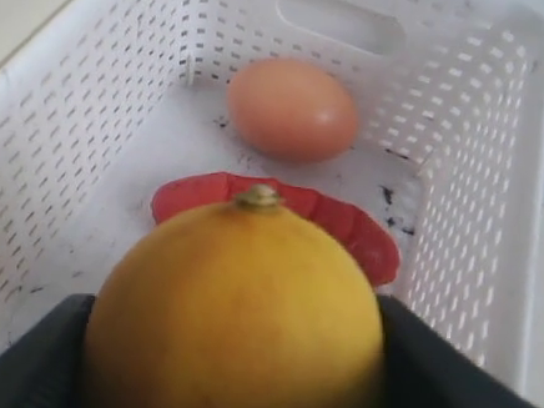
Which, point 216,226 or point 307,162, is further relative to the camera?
point 307,162

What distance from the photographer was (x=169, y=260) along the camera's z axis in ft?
0.315

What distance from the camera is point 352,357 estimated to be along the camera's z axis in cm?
9.5

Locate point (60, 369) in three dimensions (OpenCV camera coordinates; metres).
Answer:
(-0.033, 0.026, 0.095)

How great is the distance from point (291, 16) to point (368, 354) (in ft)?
0.616

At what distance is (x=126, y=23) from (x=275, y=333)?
15.6cm

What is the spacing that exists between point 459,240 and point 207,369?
14.1 centimetres

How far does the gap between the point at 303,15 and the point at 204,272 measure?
18.5 cm

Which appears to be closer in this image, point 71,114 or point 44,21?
point 44,21

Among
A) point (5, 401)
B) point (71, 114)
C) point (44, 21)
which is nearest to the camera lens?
point (5, 401)

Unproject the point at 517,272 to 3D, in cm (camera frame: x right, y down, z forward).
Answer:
(6.0, 1.7, 15.9)

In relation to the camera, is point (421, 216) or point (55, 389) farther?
point (421, 216)

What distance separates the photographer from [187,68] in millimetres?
285

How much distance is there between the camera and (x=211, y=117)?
27.9 centimetres

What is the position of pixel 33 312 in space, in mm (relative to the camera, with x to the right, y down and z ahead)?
(-83, 38, 212)

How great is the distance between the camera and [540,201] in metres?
0.169

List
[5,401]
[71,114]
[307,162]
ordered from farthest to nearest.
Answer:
1. [307,162]
2. [71,114]
3. [5,401]

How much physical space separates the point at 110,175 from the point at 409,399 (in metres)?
0.179

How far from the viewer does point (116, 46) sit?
212 mm

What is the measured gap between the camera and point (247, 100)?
257mm

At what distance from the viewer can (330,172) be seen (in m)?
0.273

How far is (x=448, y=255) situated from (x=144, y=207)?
116 millimetres

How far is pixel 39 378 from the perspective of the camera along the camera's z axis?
8.6 centimetres
